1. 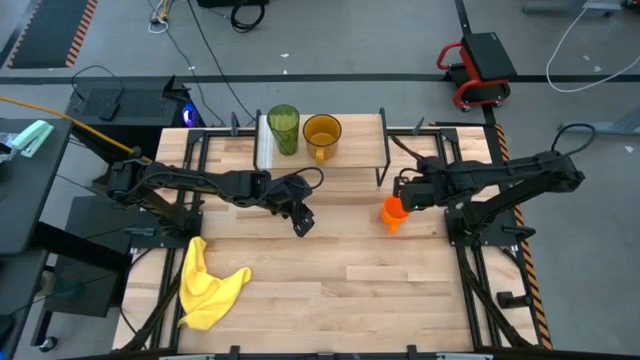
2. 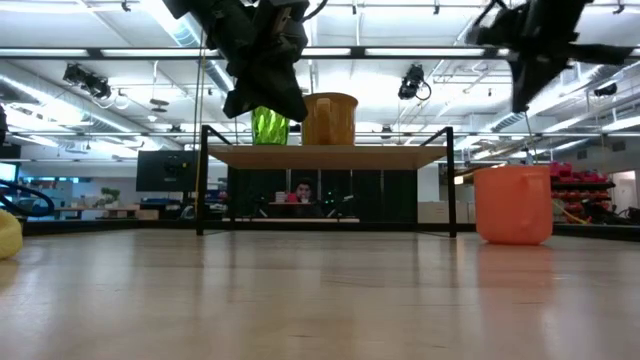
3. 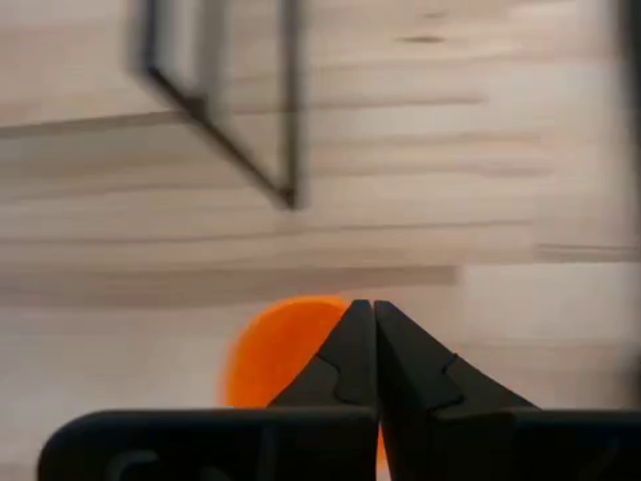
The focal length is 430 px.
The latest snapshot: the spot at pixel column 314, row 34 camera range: 33.6 cm
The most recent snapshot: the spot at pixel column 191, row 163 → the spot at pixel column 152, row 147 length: 3.7 cm
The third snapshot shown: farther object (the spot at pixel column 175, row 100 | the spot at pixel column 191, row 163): the spot at pixel column 191, row 163
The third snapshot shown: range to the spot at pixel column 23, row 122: 37.4 cm
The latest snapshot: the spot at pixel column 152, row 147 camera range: 34.5 cm
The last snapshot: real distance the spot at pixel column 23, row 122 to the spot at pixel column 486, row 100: 37.3 cm
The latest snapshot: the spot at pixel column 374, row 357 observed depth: 7.5 cm
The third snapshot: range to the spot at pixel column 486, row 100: 30.0 cm
